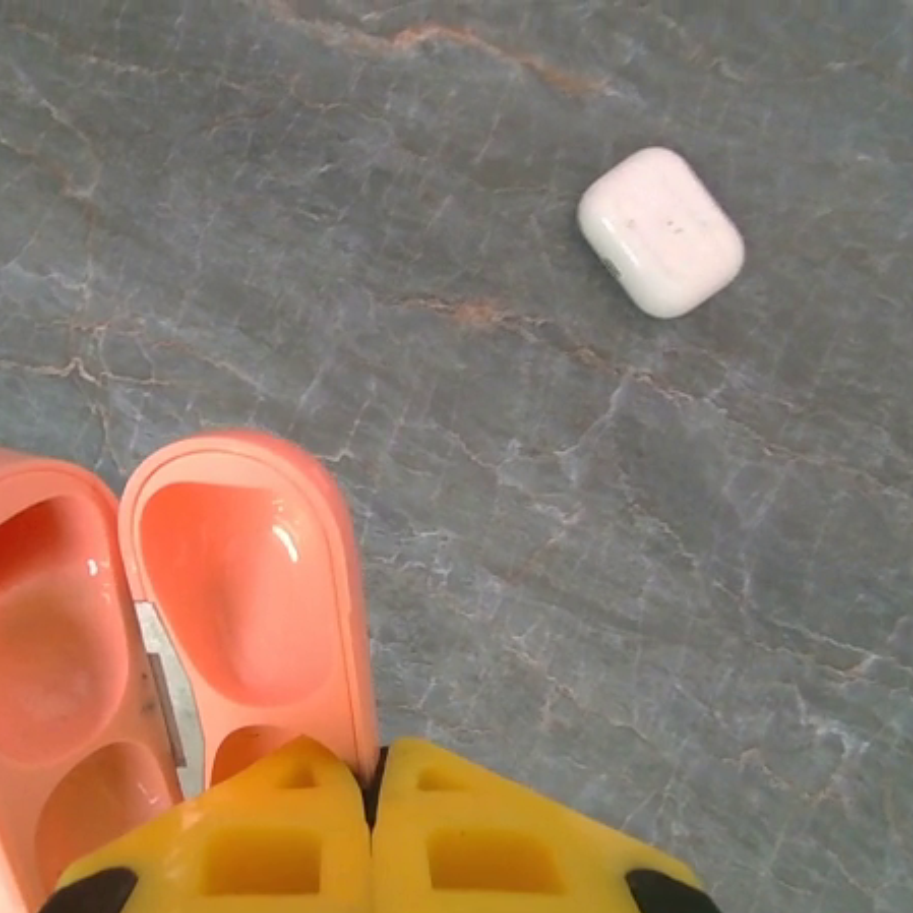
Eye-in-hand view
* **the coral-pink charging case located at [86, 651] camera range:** 8 cm
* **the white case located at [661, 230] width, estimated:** 4 cm
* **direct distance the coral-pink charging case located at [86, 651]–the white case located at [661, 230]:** 26 cm
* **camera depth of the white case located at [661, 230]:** 28 cm
